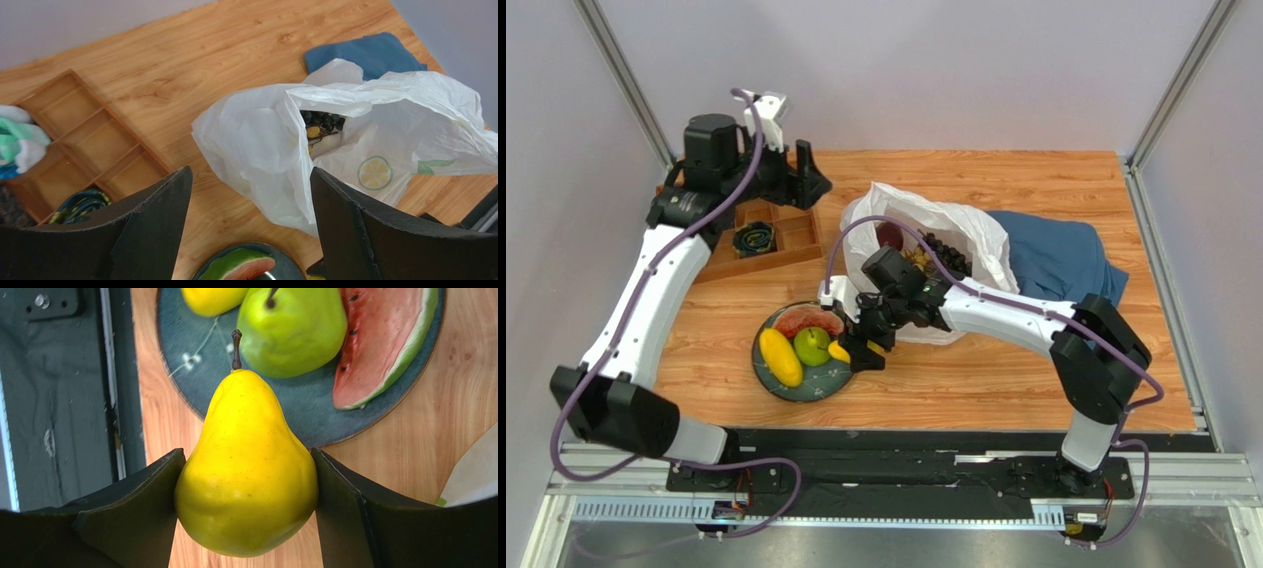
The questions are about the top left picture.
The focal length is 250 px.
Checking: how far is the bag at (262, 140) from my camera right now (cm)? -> 28.5 centimeters.
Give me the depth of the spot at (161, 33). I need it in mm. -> 518 millimeters.
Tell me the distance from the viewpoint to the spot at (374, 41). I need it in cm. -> 58.5 centimeters.
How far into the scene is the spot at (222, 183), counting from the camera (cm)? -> 45.8 centimeters.
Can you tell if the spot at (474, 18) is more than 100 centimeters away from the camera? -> Nope.
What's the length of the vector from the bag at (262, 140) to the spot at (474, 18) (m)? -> 0.670 meters.
